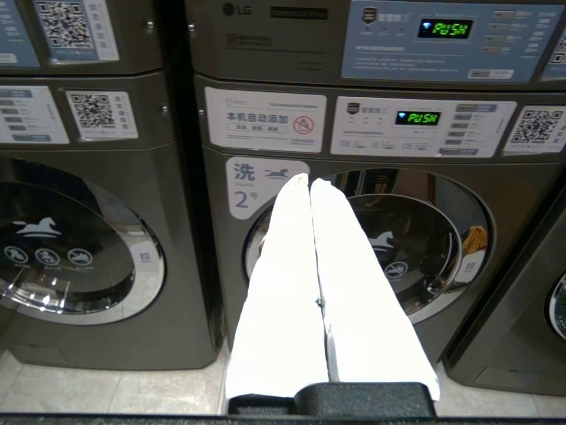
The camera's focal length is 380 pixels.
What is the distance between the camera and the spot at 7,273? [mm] 934 mm
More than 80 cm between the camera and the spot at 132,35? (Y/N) N
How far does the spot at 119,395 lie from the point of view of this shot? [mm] 1211 mm
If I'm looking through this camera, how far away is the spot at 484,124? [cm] 63.7 cm
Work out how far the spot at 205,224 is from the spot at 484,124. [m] 0.593 m
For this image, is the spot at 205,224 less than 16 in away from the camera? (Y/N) N
